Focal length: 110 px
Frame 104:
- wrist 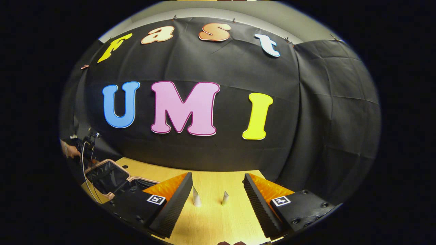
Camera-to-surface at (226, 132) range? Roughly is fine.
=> Approximately 0.59 meters.
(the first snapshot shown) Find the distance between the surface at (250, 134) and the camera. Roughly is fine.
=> Approximately 0.61 meters.
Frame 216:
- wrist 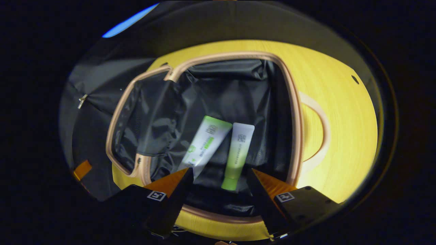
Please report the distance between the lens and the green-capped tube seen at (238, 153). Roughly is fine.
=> Approximately 0.16 meters.
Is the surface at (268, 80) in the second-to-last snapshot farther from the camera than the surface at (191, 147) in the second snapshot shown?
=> Yes.
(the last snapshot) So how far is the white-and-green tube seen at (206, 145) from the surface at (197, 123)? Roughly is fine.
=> Approximately 0.06 meters.
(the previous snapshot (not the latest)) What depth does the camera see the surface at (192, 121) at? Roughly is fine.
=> Approximately 0.54 meters.
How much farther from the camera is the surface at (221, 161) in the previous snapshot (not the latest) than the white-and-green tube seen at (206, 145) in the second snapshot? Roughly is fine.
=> 0.47 meters.
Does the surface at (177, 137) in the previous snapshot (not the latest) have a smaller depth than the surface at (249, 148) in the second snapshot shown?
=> No.
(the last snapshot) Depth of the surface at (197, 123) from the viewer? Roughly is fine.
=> Approximately 0.21 meters.
